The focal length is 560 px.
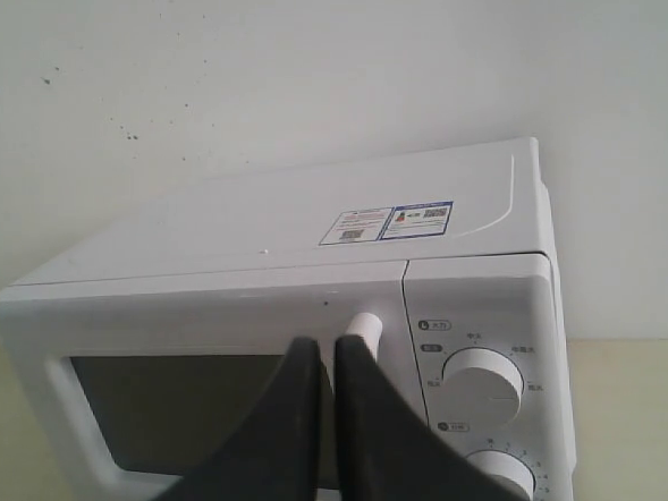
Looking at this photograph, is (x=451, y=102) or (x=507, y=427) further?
(x=451, y=102)

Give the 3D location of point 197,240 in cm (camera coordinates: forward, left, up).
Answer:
(48.2, 11.8, 0.8)

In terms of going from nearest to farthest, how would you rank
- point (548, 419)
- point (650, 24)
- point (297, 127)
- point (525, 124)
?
point (548, 419) < point (650, 24) < point (525, 124) < point (297, 127)

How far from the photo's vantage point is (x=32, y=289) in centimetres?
45.9

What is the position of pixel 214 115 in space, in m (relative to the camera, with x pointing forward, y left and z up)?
(0.685, 0.148, 0.168)

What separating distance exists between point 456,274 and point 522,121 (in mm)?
320

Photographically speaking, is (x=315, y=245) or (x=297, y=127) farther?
(x=297, y=127)

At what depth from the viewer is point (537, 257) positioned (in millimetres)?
321

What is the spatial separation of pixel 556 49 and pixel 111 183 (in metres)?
0.590

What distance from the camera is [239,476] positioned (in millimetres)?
68

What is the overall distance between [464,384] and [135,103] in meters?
0.576

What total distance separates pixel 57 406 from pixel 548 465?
386 mm

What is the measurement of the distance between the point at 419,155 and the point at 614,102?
0.192m

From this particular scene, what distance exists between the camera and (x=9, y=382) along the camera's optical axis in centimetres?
88.0

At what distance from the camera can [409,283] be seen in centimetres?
33.0

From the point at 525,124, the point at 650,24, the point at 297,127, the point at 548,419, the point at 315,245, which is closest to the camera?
the point at 548,419

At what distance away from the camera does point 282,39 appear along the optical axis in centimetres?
61.7

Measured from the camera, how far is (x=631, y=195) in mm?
579

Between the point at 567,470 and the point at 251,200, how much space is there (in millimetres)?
365

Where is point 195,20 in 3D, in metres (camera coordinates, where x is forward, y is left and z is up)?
(0.641, 0.161, 0.268)

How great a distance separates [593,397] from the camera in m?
0.583

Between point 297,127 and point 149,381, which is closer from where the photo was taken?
point 149,381

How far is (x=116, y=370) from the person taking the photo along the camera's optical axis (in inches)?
17.66
